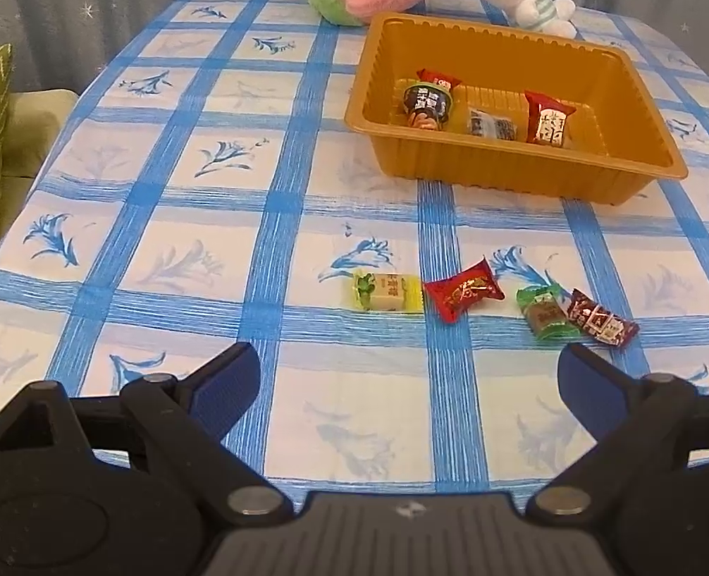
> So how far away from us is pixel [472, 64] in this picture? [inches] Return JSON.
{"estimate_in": 19.6}
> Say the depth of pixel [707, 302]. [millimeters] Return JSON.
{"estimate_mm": 343}
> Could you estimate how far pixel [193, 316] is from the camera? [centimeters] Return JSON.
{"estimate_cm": 32.7}
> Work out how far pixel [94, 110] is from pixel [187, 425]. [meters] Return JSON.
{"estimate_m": 0.499}
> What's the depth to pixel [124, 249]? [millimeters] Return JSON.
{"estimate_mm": 359}
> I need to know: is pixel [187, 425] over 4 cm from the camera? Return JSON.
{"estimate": true}
